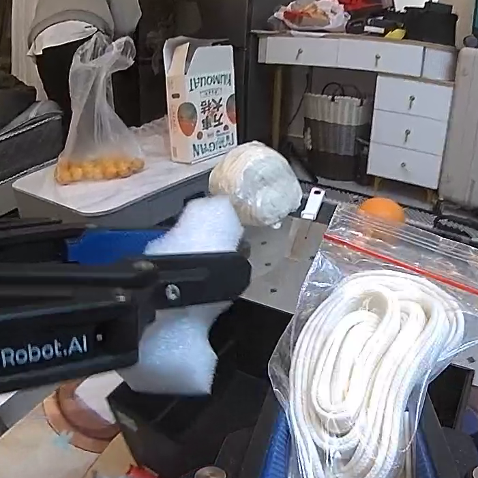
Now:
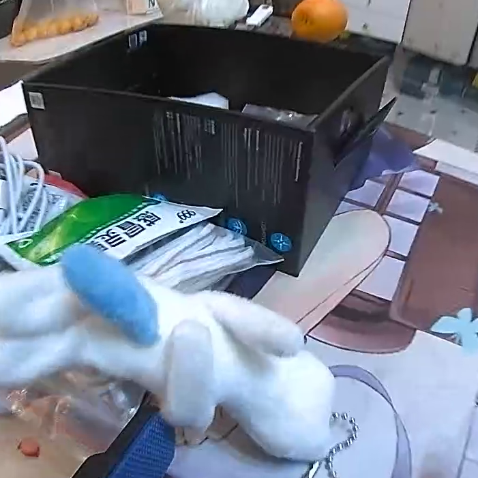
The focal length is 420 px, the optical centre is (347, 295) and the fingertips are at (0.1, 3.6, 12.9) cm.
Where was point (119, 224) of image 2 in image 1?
out of view
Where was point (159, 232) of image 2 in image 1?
out of view
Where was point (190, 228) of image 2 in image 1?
out of view
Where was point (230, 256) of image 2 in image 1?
out of view
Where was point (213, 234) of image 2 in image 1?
out of view
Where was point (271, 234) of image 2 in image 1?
out of view
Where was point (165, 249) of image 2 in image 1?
out of view
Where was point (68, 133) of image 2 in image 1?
[161, 446]
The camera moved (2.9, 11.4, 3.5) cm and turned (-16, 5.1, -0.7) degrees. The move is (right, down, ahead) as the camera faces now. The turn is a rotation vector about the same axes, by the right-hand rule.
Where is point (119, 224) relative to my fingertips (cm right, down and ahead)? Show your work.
In image 1: out of view, so can't triangulate
Depth: about 14.4 cm
Right of the camera: about -8.9 cm
Down from the camera: about -2.7 cm
From the fingertips = (right, down, depth) - fingertips = (-8.9, -2.7, 14.4) - (0.1, 3.6, 12.9) = (-9.0, -6.3, 1.5) cm
Between the fingers? no
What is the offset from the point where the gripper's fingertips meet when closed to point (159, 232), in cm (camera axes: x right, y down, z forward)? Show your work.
In image 1: out of view, so can't triangulate
Depth: about 15.0 cm
Right of the camera: about -7.3 cm
Down from the camera: about -2.4 cm
From the fingertips = (right, down, depth) - fingertips = (-7.3, -2.4, 15.0) - (0.1, 3.6, 12.9) = (-7.4, -6.0, 2.1) cm
Between the fingers? no
